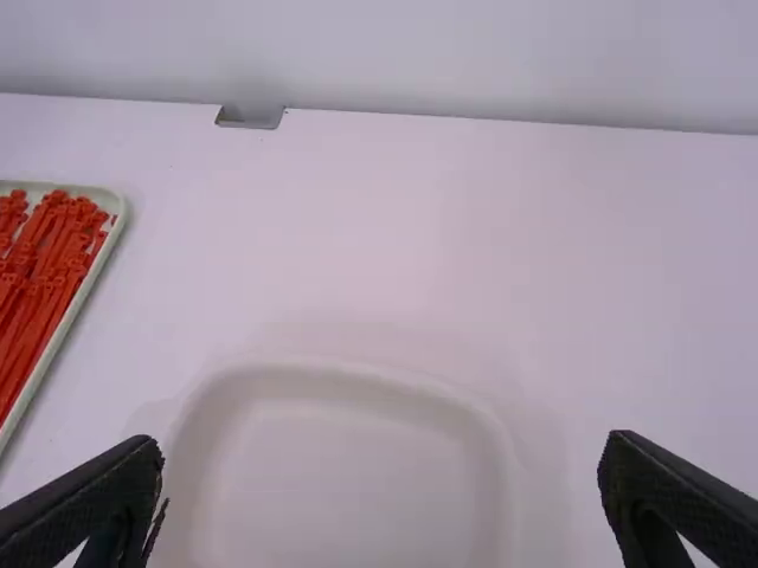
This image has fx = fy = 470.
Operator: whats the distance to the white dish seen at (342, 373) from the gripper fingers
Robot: Close to 7.1 inches.
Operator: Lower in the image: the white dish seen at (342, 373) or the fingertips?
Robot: In the image, the fingertips appear lower than the white dish seen at (342, 373).
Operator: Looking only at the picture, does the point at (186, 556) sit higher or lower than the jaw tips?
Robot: The point at (186, 556) is lower in the picture.
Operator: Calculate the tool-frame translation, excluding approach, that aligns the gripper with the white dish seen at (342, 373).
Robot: Shift 0.9 inches left and 3.6 inches down.
